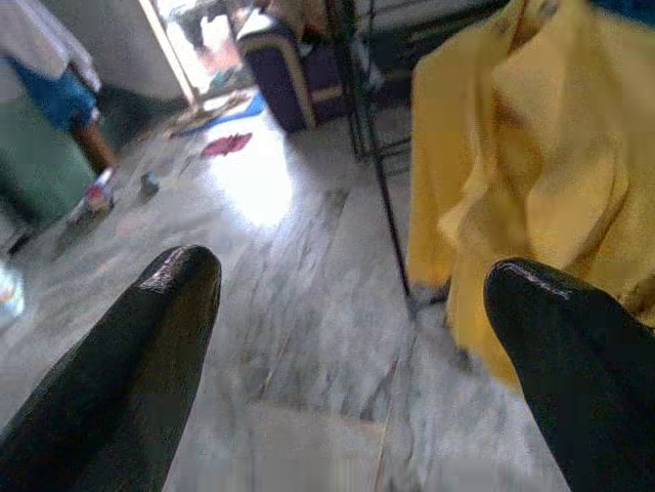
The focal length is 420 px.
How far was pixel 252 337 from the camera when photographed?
1118 mm

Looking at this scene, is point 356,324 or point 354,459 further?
point 356,324

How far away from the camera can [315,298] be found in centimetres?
117.4

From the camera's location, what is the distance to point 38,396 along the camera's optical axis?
2.23 inches

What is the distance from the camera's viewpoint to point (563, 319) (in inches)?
2.85

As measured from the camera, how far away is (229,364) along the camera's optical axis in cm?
106.9

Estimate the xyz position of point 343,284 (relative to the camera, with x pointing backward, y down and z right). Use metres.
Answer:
(-1.191, 0.109, 0.032)

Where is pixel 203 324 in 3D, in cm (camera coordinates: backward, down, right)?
(-9.0, 1.7, -2.8)

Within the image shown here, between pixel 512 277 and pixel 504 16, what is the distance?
1.113 feet

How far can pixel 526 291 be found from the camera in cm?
8.4

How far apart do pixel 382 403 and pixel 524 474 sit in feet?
0.956

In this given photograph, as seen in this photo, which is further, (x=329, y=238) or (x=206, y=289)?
(x=329, y=238)

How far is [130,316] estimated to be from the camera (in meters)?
0.067

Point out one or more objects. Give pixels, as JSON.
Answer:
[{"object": "yellow shirt", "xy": [531, 173]}]

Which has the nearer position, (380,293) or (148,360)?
(148,360)

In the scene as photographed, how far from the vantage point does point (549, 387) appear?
0.078 metres

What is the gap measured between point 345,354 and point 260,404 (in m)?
0.229

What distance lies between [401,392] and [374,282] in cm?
34.0
